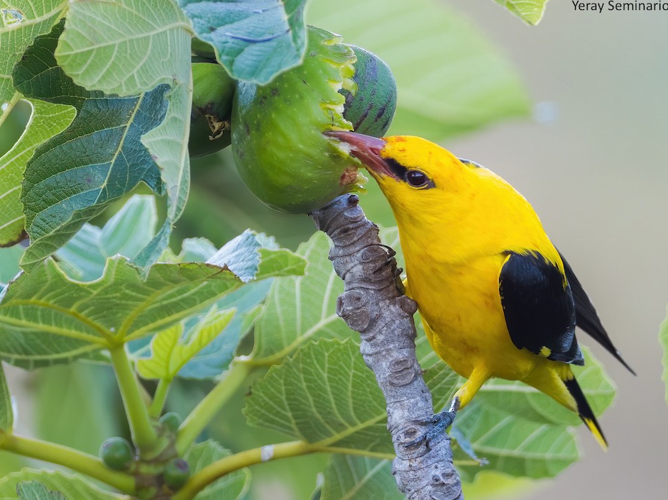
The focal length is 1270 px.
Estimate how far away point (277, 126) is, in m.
0.508
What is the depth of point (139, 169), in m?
0.512
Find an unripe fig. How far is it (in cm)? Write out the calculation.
Pixel: (296, 130)
Endpoints: (279, 210), (319, 30)
Size in the image = √((319 − 279)² + (210 − 30)²) = 184 px
Actual size ≈ 7.5 cm
Distance from the camera = focal length × actual size / size in the image = 1270 × 7.5 / 184 = 51.8 cm
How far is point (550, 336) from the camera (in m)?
0.668
